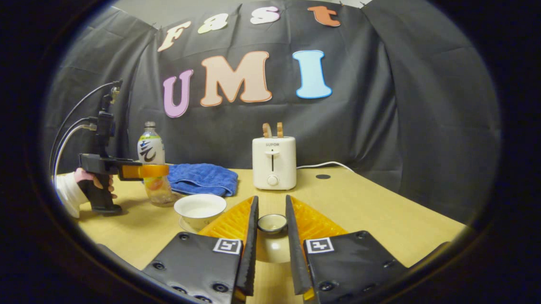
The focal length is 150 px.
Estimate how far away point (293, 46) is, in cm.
74.5
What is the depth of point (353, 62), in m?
0.695
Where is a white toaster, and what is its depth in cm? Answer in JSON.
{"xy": [274, 150], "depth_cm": 45.6}
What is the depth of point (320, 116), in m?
0.740
